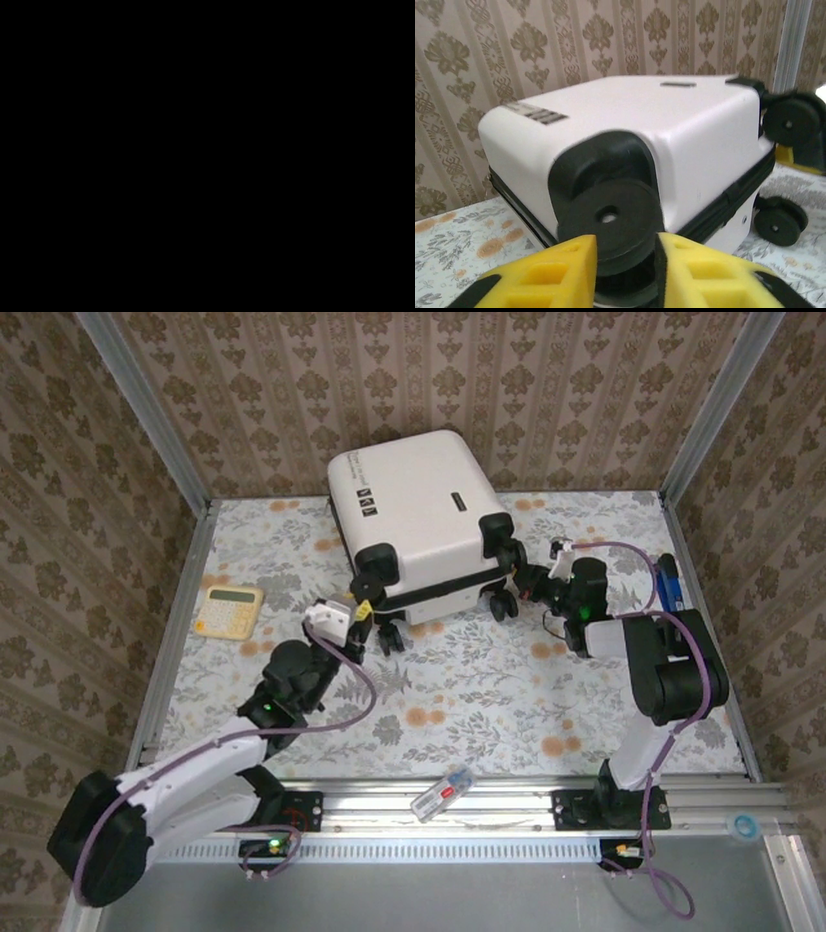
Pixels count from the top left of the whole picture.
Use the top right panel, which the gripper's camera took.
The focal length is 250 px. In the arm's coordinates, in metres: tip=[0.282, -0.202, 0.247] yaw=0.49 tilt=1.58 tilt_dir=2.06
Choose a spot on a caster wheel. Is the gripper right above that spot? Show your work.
Caster wheel: pixel (608, 215)
Spot straight below the gripper: (628, 249)
Error right in the image ≈ -0.012 m
Error up in the image ≈ 0.041 m
Image right, in the arm's axes = (cos(yaw), sin(yaw)) = (cos(0.49), sin(0.49)) = (0.882, 0.471)
Image up, in the arm's axes = (-sin(yaw), cos(yaw)) = (-0.471, 0.882)
Move = error right · image right + error up · image up = -0.012 · (0.882, 0.471) + 0.041 · (-0.471, 0.882) = (-0.030, 0.031) m
New position = tip + move = (0.282, -0.202) + (-0.030, 0.031) = (0.252, -0.171) m
Distance to move = √((-0.030)² + 0.031²) = 0.043 m
Lined up (within 0.02 m)? 0.043 ≥ 0.02, so no
